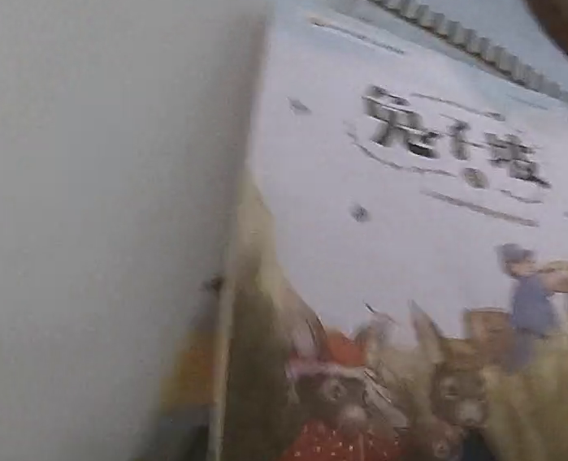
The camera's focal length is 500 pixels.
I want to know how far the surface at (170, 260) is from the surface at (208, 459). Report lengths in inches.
2.2in
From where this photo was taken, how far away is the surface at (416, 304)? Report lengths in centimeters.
13.1cm
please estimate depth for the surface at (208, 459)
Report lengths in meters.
0.099m
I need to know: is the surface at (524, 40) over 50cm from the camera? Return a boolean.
false
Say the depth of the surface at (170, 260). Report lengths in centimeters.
13.3cm
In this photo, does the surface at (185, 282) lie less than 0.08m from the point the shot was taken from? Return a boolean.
false
